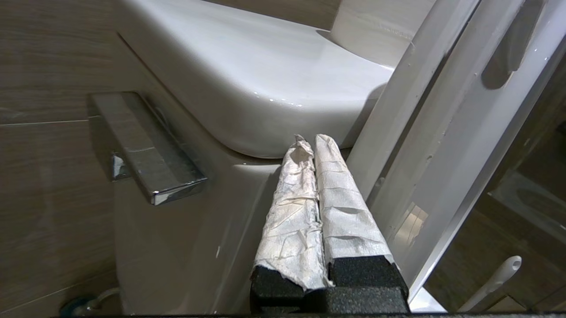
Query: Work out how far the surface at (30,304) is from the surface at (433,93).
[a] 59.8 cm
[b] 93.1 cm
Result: a
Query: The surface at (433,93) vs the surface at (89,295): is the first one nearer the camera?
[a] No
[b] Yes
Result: b
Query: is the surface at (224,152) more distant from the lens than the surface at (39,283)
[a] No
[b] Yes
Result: a
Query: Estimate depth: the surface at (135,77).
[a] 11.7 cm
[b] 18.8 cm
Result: b
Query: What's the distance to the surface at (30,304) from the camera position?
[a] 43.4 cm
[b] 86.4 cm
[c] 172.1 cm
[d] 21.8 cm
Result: a
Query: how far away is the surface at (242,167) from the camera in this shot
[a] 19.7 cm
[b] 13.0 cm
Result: b
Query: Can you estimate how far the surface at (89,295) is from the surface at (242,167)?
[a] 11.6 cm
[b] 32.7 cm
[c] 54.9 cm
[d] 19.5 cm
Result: c
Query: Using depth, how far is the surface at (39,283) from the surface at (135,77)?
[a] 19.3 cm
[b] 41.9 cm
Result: b
